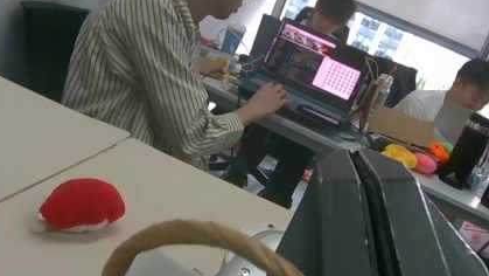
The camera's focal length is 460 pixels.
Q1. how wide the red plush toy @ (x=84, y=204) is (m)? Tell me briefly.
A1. 0.051 meters

